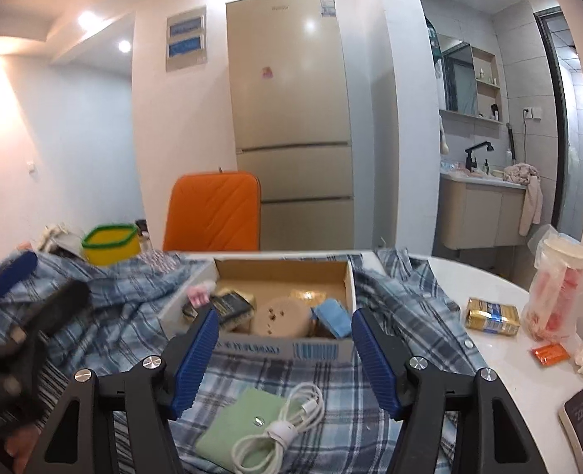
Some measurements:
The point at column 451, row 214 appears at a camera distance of 1.2 meters.
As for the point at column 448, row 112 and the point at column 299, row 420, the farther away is the point at column 448, row 112.
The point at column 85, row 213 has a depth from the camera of 2.2 meters.
